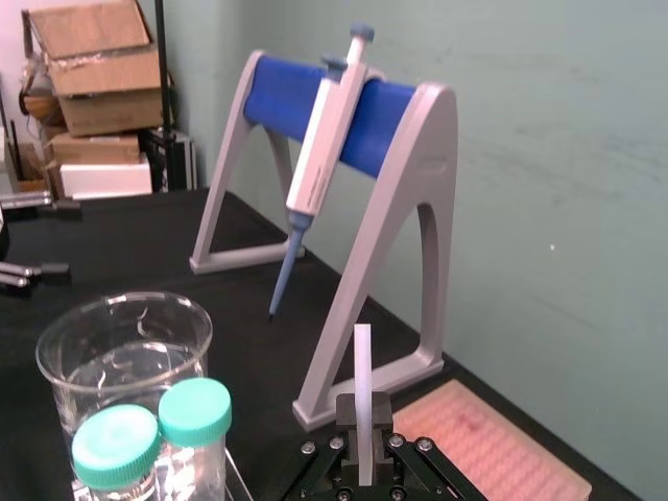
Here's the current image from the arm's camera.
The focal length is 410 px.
Kindly provide the distance between point (x=474, y=360) and point (x=422, y=383). Measure in millimetres. Roughly is fine. Answer in JSON.
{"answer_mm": 419}

Camera-to-point (x=422, y=383) range (millimetres)? Roughly is fine. Answer in JSON.
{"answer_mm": 406}

How far is point (x=150, y=300) from me, looking through this camera (millimetres)? Roughly is fine. Answer in JSON.
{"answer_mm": 287}

Is point (x=491, y=467) located more distant from the camera compared to point (x=258, y=122)? Answer in JSON.
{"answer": false}

How far is point (x=491, y=467) to point (x=201, y=315) (millimetres)? Roughly is fine. Answer in JSON.
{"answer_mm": 218}

